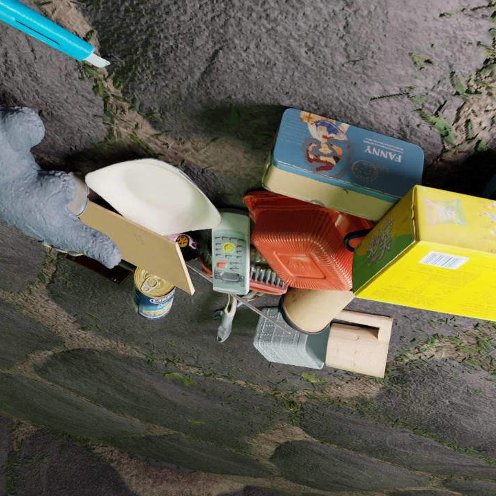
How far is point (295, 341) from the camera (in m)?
1.10
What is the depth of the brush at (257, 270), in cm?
99.6
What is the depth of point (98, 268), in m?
1.14
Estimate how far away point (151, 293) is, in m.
1.09
